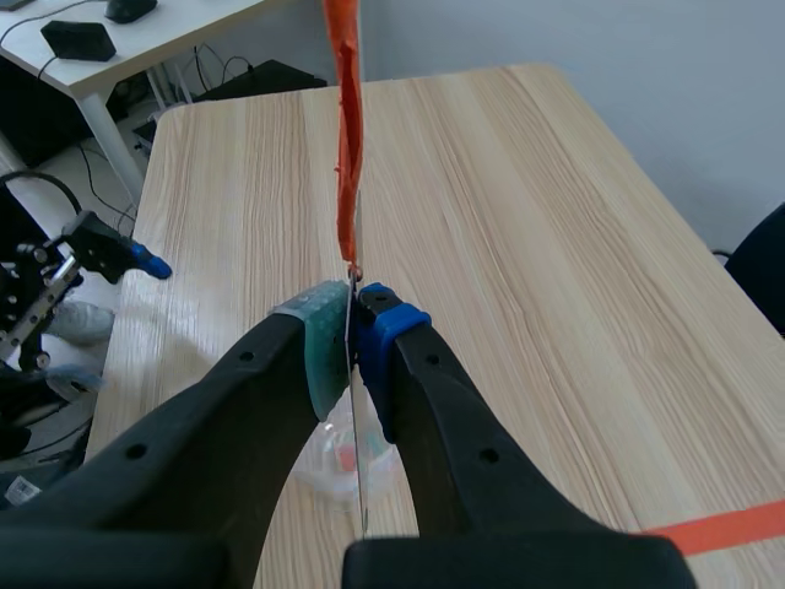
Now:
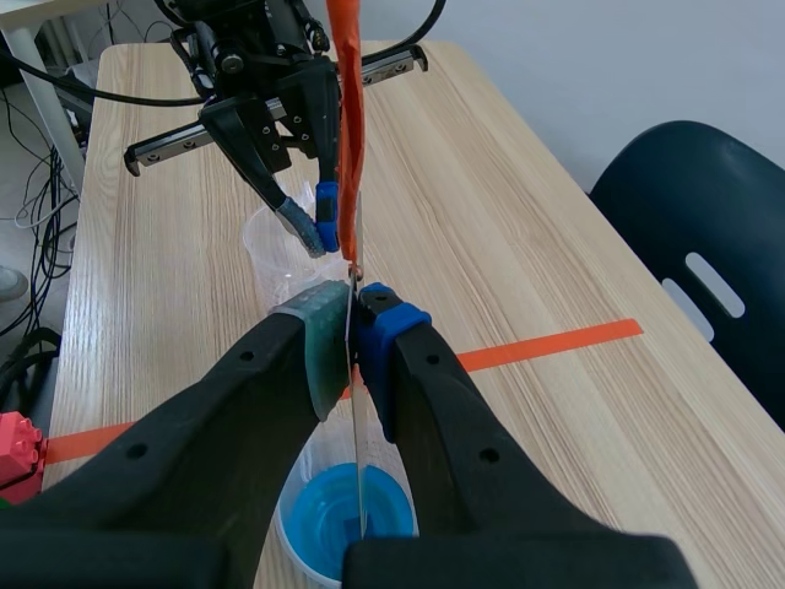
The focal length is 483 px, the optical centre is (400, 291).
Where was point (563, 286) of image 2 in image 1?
[706, 435]
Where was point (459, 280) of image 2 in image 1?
[555, 424]
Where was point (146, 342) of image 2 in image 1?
hidden
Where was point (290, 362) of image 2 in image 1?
on the gripper
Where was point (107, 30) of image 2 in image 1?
[195, 62]
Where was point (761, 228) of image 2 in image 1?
out of view
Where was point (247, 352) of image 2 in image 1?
on the gripper
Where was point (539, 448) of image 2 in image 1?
out of view
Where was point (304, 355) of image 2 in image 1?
on the gripper
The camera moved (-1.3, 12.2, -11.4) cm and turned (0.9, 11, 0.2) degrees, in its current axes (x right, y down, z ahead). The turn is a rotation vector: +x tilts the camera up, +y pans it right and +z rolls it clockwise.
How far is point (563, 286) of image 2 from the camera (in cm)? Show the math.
In image 1: (706, 435)
Lens distortion: small
Without the rotation = (706, 435) rotated by (-0.9, -11, -0.2) degrees = (590, 429)
Shift in y = 429 - 286 = 143 px
Pixels from centre = 429 - 291 = 138 px
Depth = (focal length * move down - pixels from centre * move ahead) / shift = (483 * 12.2 - 138 * (-11.4)) / 143 = (5892.6 - (-1573.2)) / 143 = 7465.8 / 143 = 52.2 cm
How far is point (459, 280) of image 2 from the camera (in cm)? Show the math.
In image 1: (555, 424)
Lens distortion: small
Without the rotation = (555, 424) rotated by (-0.9, -11, -0.2) degrees = (458, 426)
Shift in y = 426 - 280 = 146 px
Pixels from centre = 426 - 291 = 135 px
Depth = (focal length * move down - pixels from centre * move ahead) / shift = (483 * 12.2 - 135 * (-11.4)) / 146 = (5892.6 - (-1539)) / 146 = 7431.6 / 146 = 50.9 cm
